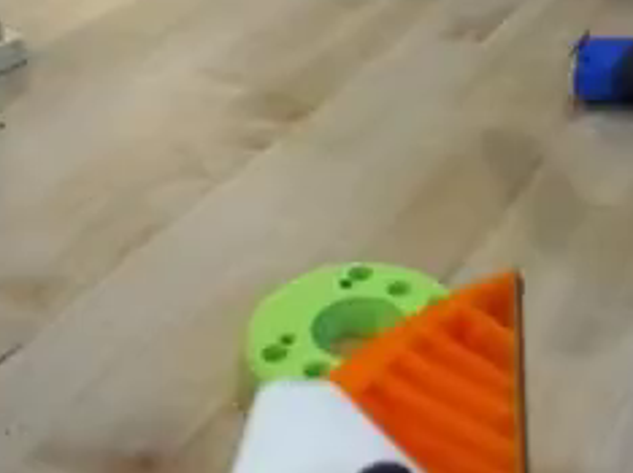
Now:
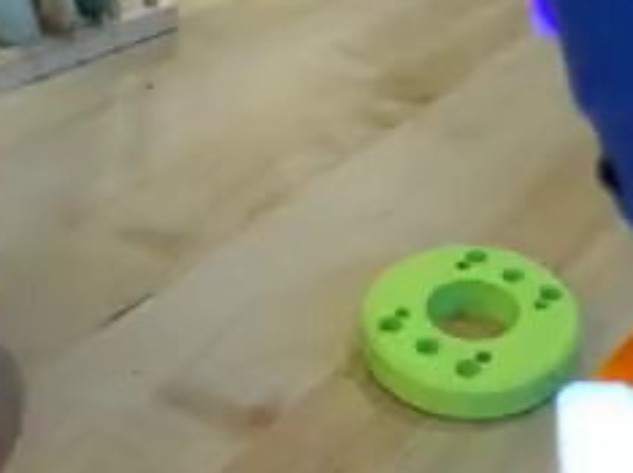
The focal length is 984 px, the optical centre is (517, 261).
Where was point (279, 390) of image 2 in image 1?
[165, 433]
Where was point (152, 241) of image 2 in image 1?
[16, 290]
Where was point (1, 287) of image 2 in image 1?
out of view
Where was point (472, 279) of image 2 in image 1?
[357, 297]
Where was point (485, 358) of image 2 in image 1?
hidden
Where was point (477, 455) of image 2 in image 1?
out of view
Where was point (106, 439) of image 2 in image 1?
out of view
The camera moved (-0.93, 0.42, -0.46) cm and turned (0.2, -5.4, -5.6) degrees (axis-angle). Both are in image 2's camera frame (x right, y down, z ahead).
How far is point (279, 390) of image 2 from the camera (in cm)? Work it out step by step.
Match in image 1: (165, 433)
Lens distortion: small
Corrected for the turn = (165, 433) rotated by (-0.2, 5.4, 5.6) degrees = (252, 402)
Parallax in x = 252 - 279 = -27 px
Pixels from centre = 252 - 517 = -265 px
Depth = (focal length · move right - pixels from centre · move ahead) / parallax = (984 · (-0.93) - (-265) · (-0.46)) / (-27) = (-915.12 - 121.9) / (-27) = -1037.02 / (-27) = 38.4 cm
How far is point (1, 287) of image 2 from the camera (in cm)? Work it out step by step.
Match in image 1: out of view, so can't triangulate
Depth by eye ≈ 41.4 cm
